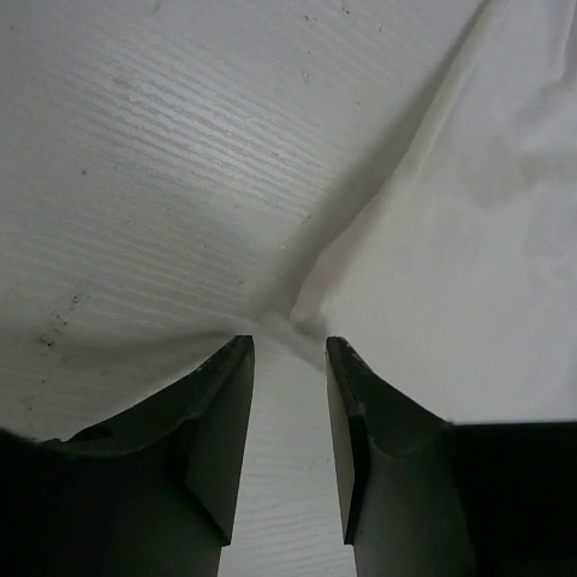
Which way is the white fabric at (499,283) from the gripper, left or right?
right
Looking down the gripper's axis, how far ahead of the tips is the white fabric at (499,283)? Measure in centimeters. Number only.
7.3
